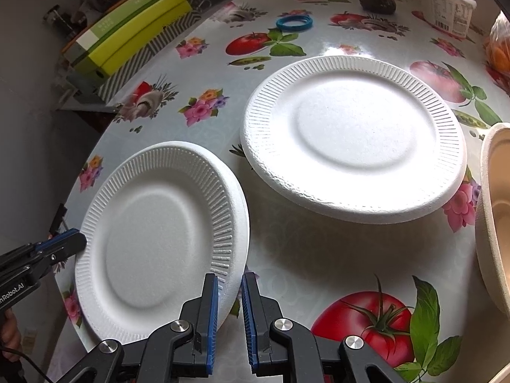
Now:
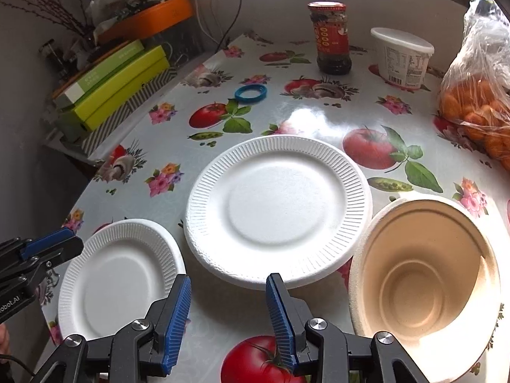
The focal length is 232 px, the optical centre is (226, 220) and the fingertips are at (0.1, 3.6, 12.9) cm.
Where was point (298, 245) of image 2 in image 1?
[395, 169]
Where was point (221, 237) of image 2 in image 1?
[297, 158]
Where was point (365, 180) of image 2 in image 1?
[448, 107]
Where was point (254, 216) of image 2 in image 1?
[334, 135]
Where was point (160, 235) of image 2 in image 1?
[206, 161]
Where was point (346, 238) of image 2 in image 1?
[450, 164]
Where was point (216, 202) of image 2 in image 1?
[281, 119]
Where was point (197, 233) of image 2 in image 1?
[264, 154]
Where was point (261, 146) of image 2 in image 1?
[324, 64]
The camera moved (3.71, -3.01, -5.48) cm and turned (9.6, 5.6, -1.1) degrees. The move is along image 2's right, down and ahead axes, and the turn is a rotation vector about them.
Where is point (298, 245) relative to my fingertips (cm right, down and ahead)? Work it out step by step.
In image 1: (395, 169)
Lens distortion: too large to triangulate
Estimated depth ~ 18.4 cm
Right of the camera ~ 5.9 cm
Down from the camera ~ 2.0 cm
Offset = (right, down, depth) - fingertips = (5.9, 2.0, 18.4) - (0.1, 3.6, 12.9) = (5.8, -1.6, 5.5) cm
Would closing now pinch that exact spot? no
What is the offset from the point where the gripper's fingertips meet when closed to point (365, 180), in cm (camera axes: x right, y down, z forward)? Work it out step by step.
In image 1: (448, 107)
Lens distortion: too large to triangulate
Estimated depth ~ 18.3 cm
Right of the camera ~ 12.8 cm
Down from the camera ~ -3.7 cm
Offset = (right, down, depth) - fingertips = (12.8, -3.7, 18.3) - (0.1, 3.6, 12.9) = (12.7, -7.3, 5.4) cm
Would closing now pinch that exact spot? no
